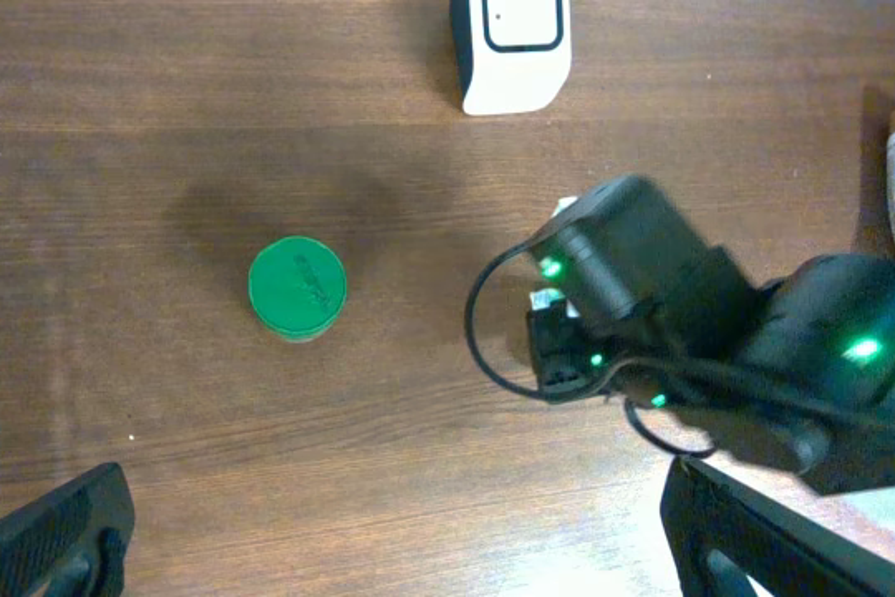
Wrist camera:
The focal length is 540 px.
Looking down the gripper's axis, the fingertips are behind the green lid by 260 millimeters.
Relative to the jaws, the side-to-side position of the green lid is 69 millimeters left.
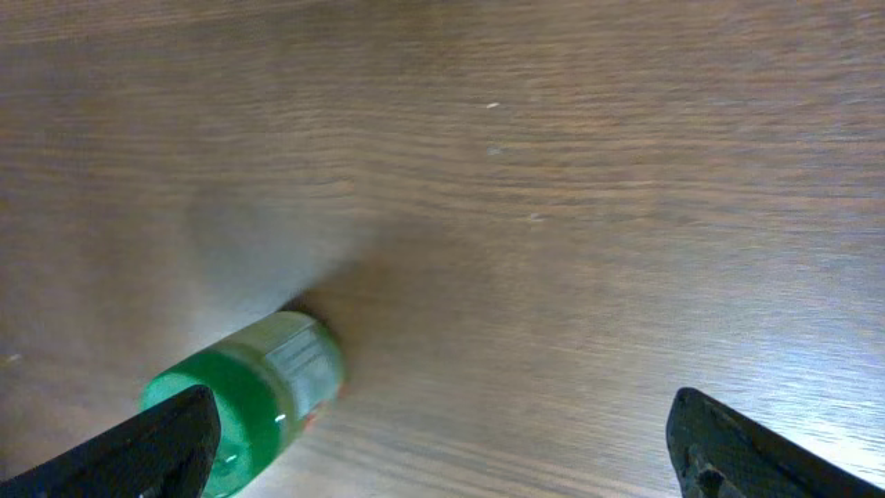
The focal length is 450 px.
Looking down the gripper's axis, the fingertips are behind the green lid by 66 millimeters.
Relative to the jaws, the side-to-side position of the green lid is 83 millimeters left.
